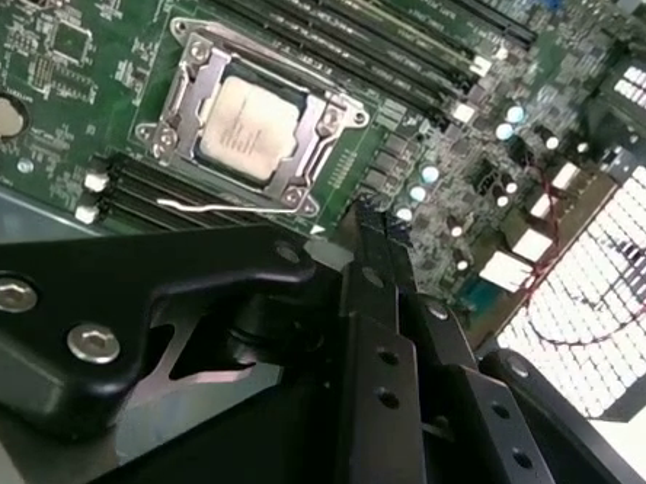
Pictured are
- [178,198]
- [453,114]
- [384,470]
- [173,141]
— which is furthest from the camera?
[178,198]

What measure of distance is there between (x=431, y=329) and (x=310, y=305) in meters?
0.025

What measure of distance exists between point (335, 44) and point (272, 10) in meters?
0.032

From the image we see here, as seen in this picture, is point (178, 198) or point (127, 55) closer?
point (127, 55)

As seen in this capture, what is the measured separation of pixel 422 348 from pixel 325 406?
1.28 inches

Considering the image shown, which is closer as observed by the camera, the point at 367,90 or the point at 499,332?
the point at 367,90

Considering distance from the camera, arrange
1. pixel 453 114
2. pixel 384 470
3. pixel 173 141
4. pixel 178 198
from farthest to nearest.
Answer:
1. pixel 178 198
2. pixel 173 141
3. pixel 453 114
4. pixel 384 470

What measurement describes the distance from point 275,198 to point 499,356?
0.680 feet

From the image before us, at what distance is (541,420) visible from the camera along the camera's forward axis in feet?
0.339

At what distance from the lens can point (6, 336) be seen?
0.067 metres

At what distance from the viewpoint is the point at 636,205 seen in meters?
0.248

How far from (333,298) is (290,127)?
0.186 metres

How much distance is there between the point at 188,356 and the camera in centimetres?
10.4

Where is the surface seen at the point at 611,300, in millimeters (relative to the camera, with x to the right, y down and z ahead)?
(118, 24, 234)

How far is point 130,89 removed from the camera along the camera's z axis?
0.288 m

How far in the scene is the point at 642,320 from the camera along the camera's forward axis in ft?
0.689

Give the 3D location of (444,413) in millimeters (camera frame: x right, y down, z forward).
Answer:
(20, 29, 95)

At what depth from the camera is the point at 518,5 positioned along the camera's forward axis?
26.4 cm

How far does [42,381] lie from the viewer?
6.6 cm

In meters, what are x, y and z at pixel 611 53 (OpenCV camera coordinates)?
(0.135, -0.088, 0.273)

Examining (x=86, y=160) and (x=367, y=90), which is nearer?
(x=367, y=90)

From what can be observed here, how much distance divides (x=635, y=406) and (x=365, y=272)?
0.125 meters

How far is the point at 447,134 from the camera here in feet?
0.963
